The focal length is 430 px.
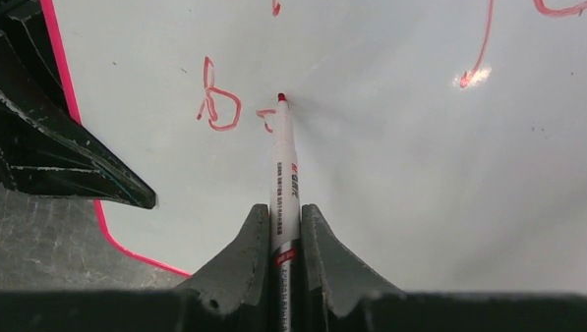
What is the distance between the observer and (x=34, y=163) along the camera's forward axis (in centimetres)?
23.9

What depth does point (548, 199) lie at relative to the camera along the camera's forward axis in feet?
0.586

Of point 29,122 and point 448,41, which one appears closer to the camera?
point 448,41

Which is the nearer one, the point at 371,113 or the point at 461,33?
the point at 461,33

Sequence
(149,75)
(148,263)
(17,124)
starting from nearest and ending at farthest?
(149,75) < (17,124) < (148,263)

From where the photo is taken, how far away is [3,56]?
0.653 ft

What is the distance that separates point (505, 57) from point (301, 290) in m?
0.107

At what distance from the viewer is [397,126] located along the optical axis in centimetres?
17.7

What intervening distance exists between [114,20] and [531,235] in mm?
210

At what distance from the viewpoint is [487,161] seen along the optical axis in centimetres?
17.5

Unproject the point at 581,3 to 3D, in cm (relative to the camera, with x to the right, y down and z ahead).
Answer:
(8.9, -5.0, 13.0)

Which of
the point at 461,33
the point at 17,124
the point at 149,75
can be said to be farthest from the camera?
the point at 17,124

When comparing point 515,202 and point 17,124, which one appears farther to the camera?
point 17,124

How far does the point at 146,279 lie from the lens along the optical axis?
1.082 ft

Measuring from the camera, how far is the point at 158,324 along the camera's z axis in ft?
0.113

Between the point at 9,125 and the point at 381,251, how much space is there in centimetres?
20.9

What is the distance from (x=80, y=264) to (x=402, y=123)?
28.3 centimetres

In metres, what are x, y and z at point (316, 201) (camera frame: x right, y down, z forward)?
(0.012, 0.019, 0.220)

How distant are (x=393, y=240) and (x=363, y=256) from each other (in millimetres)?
24

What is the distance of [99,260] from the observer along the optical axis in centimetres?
33.3

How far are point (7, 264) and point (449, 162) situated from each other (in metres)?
0.345

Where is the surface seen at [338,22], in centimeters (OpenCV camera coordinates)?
(1.7, -5.3, 15.6)

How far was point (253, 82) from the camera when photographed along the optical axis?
0.183 m
